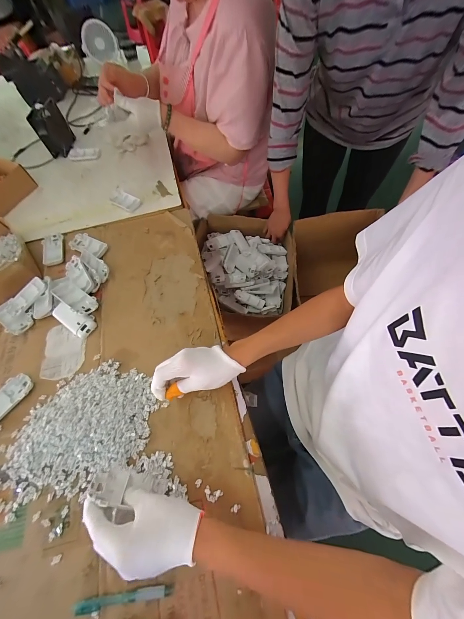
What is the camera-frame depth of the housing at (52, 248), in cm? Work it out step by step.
Edges: (52, 234), (52, 266)
Actual size across the line of sight: about 7.8 cm
Size in pixels = 266 - 234 = 32 px
Focal length: about 250 px
Depth = focal length * actual size / size in pixels = 250 * 7.8 / 32 = 60.9 cm
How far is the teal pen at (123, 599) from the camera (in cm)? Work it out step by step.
Edges: (73, 610), (172, 588)
Actual size across the line of sight: about 13.4 cm
Size in pixels = sqrt((172 - 73)^2 + (610 - 588)^2) = 101 px
Depth = focal length * actual size / size in pixels = 250 * 13.4 / 101 = 33.2 cm
